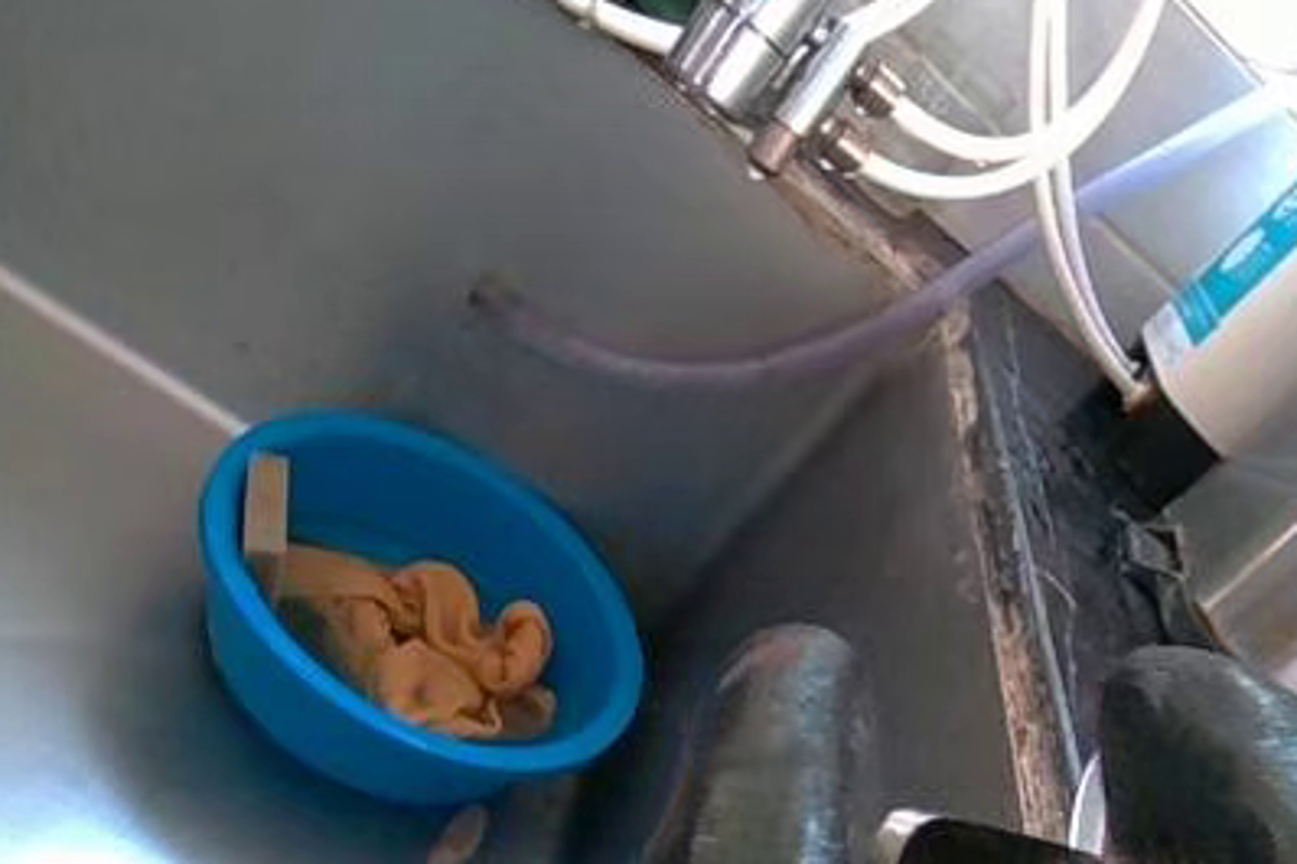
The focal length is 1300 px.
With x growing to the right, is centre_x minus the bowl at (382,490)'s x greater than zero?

yes

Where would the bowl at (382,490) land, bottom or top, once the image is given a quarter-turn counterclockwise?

bottom

